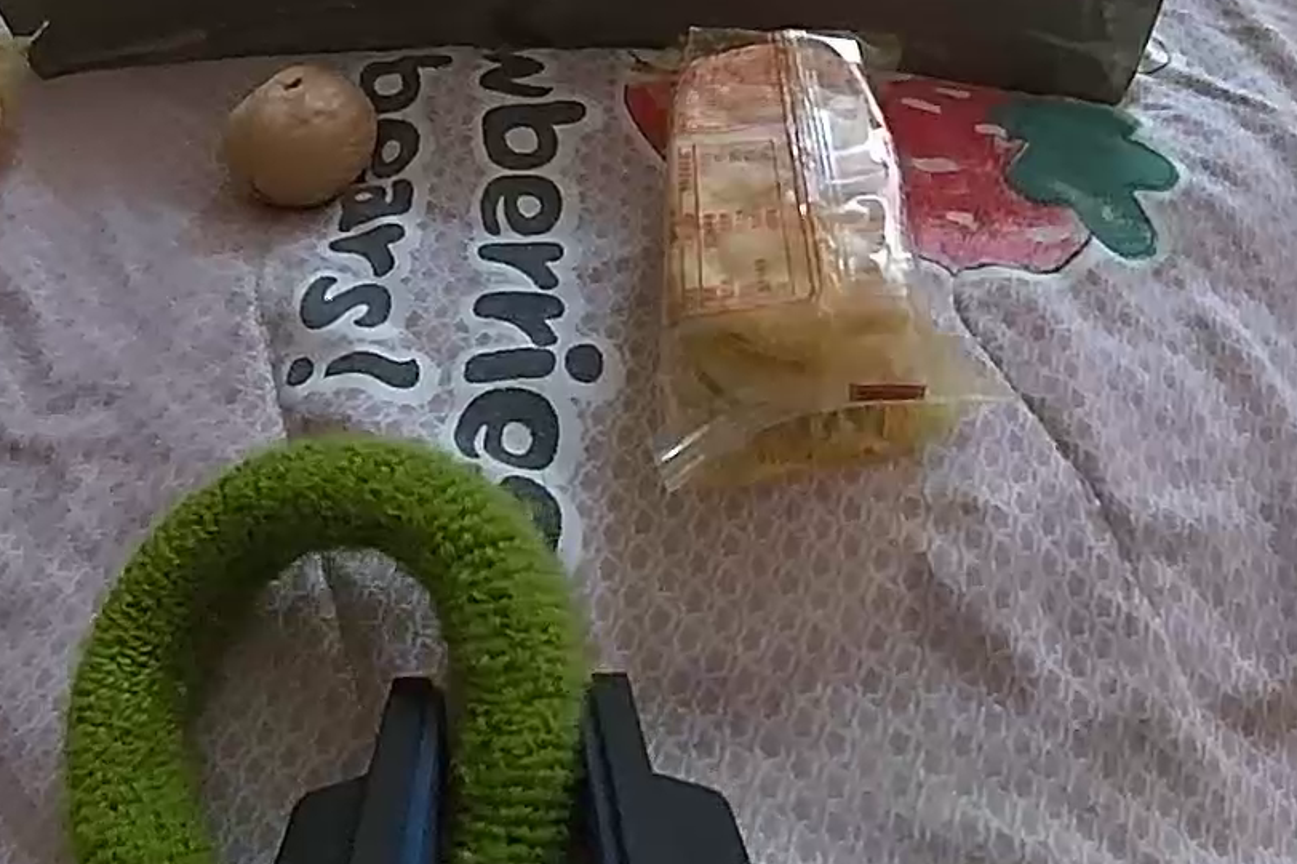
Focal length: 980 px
width of the small round beige ball: 32 millimetres.
the small round beige ball at (298, 141) ↔ the yellow snack pack at (805, 357) distance: 115 millimetres.
closer: the yellow snack pack at (805, 357) or the small round beige ball: The yellow snack pack.
